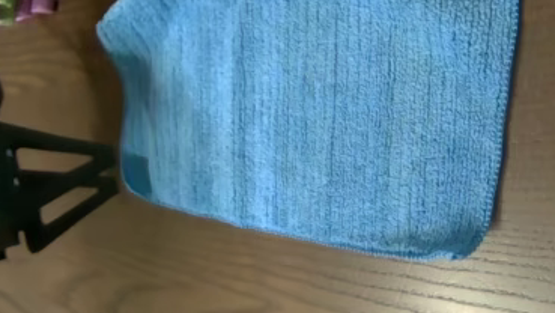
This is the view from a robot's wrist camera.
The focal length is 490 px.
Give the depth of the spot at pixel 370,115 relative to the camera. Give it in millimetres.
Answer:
Approximately 265 mm.
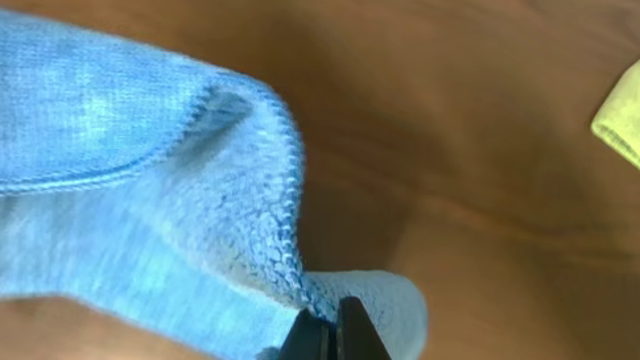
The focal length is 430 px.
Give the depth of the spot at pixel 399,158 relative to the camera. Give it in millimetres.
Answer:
Approximately 364 mm.
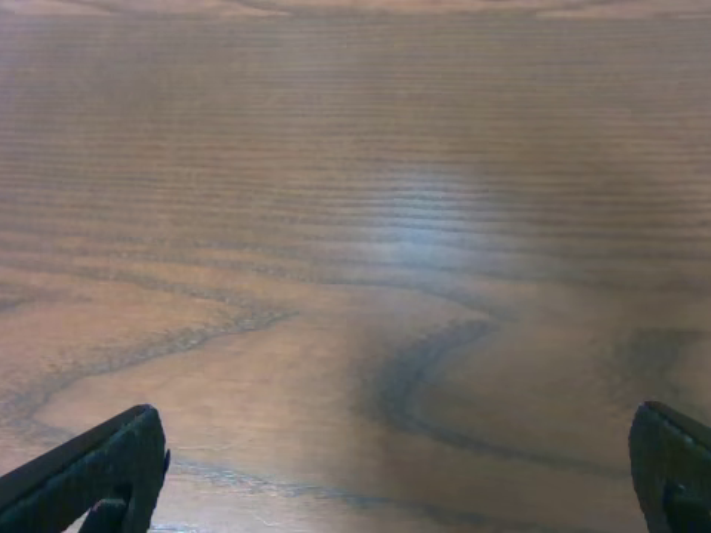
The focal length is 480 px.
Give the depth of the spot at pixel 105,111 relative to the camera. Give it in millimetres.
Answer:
Approximately 255 mm.
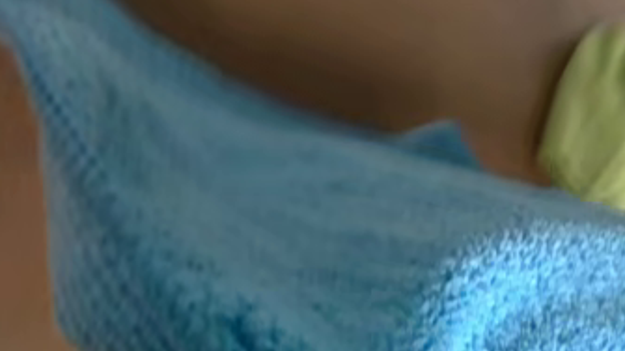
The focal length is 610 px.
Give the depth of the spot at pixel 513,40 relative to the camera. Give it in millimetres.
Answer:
Approximately 502 mm.
